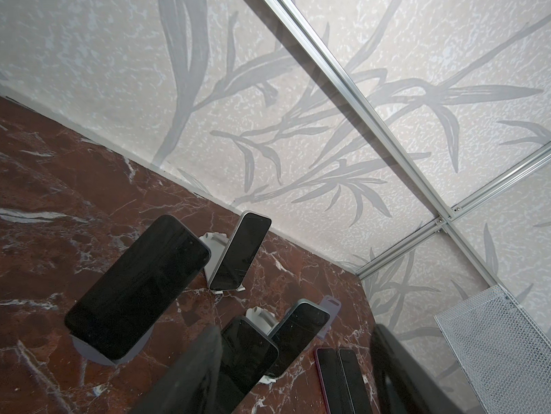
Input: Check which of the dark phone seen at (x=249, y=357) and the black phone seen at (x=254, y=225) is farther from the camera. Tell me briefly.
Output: The black phone is the more distant one.
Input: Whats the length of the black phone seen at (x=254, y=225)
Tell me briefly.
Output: Maybe 14.7 cm.
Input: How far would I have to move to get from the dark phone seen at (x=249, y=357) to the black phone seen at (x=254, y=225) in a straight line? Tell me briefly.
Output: Around 19.4 cm.
